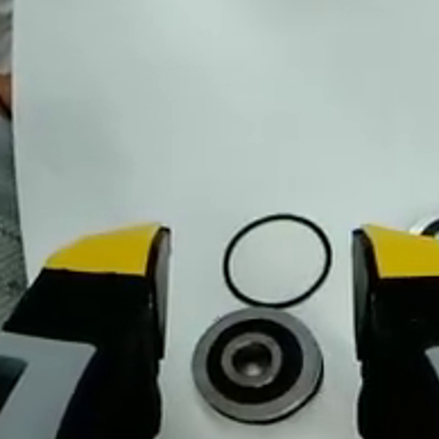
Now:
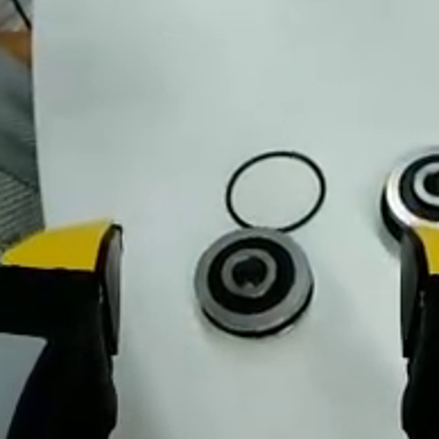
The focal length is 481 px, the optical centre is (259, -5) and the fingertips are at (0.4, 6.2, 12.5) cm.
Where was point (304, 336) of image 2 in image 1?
[316, 422]
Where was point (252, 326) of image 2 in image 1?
[258, 415]
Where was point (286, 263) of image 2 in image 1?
[292, 348]
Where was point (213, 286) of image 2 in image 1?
[213, 374]
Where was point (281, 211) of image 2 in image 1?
[284, 284]
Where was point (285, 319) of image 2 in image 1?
[294, 406]
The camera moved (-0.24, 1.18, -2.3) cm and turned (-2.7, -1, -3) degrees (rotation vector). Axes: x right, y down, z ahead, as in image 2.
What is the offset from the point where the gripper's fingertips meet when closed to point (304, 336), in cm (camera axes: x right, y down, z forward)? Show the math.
Same point in image 1: (316, 422)
Lens distortion: too large to triangulate
Estimated depth ≈ 14.0 cm
Right of the camera ≈ 1.6 cm
Down from the camera ≈ 12.2 cm
From the fingertips = (right, down, depth) − fingertips = (1.6, 12.2, 14.0) − (0.4, 6.2, 12.5) = (1.2, 6.0, 1.5) cm
Between the fingers? no
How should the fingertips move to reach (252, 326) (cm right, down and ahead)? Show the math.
Same point in image 1: (258, 415)
Lens distortion: too large to triangulate
Estimated depth ≈ 13.2 cm
Right of the camera ≈ -0.3 cm
Down from the camera ≈ 11.0 cm
From the fingertips = (right, down, depth) − fingertips = (-0.3, 11.0, 13.2) − (0.4, 6.2, 12.5) = (-0.7, 4.8, 0.7) cm
Between the fingers? no
